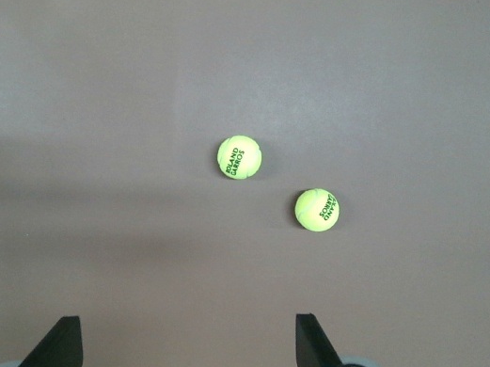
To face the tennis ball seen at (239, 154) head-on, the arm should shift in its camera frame up.
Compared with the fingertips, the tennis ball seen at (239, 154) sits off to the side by 0.054 meters to the right.
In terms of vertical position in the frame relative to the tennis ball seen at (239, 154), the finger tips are further down.
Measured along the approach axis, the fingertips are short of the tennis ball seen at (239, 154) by 0.389 meters.
